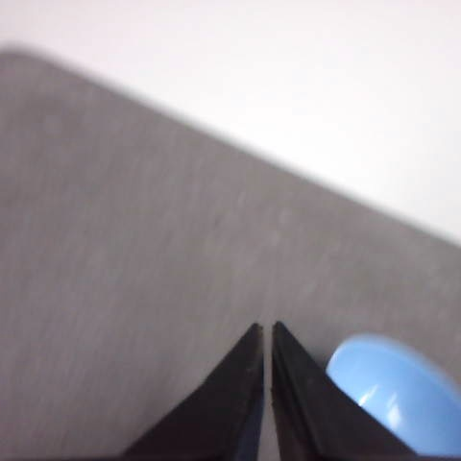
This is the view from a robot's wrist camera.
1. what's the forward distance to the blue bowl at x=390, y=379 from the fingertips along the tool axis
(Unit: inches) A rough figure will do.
7 inches
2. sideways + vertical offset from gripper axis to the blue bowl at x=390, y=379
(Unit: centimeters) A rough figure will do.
right: 10 centimeters and down: 17 centimeters
